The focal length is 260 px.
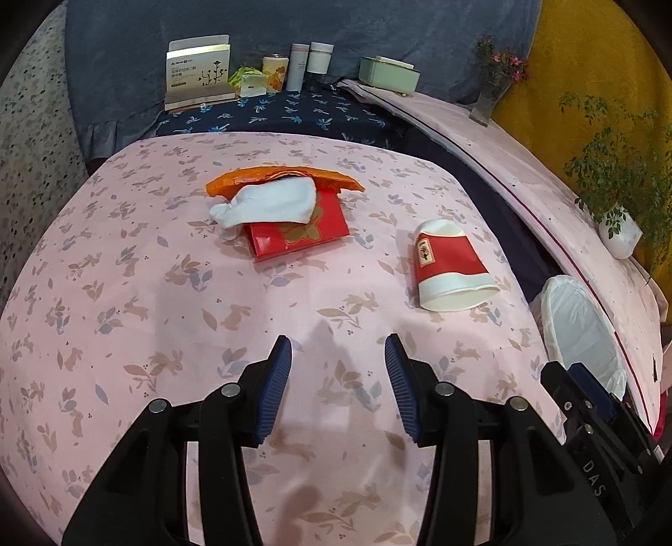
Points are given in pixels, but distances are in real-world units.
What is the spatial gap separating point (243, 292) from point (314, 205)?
0.304ft

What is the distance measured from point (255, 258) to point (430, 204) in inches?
9.94

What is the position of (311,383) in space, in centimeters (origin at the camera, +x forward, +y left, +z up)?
(16.7, 1.8, -7.6)

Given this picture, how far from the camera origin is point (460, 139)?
0.497m

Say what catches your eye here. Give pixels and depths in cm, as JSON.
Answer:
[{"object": "flattened red-and-white paper cup", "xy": [452, 268], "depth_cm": 21.5}, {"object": "orange wrapper", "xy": [253, 174], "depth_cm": 21.2}, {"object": "crumpled white tissue", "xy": [268, 203], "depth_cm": 19.7}, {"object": "pink rabbit-print worktop", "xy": [126, 302], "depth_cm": 16.8}, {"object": "red packet", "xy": [298, 231], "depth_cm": 21.9}]

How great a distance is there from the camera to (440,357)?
197mm

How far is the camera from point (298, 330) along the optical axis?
7.50 inches

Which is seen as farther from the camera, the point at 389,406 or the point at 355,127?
the point at 355,127

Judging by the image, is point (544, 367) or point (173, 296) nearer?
point (544, 367)

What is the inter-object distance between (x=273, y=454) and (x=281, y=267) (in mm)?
152

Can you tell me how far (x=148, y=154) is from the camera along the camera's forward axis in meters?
0.322

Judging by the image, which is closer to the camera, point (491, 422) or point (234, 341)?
point (491, 422)

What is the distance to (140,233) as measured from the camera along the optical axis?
0.708 ft

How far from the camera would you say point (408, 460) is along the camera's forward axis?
140 mm

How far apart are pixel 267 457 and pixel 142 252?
21.4 centimetres

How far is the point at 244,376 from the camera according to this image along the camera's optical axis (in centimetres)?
8.8

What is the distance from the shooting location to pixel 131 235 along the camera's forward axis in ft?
0.695

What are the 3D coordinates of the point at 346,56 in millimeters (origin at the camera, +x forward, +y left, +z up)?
(713, -37, 807)
